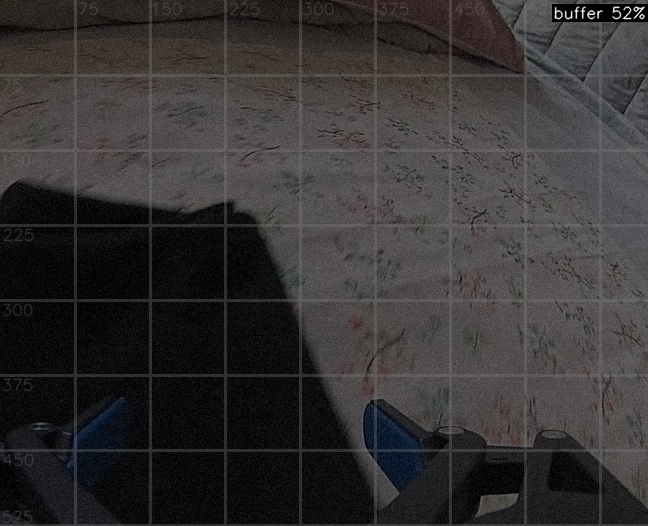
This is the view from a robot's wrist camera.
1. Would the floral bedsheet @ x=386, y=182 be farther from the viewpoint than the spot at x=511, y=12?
no
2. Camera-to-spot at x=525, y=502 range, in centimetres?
~6.7 centimeters
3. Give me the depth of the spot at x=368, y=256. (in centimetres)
~32.4 centimeters
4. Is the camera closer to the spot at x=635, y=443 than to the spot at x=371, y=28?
yes
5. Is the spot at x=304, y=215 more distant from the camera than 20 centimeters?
yes
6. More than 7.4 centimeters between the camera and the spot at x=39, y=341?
yes
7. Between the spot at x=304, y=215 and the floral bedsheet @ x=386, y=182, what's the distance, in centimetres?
~10.9 centimeters
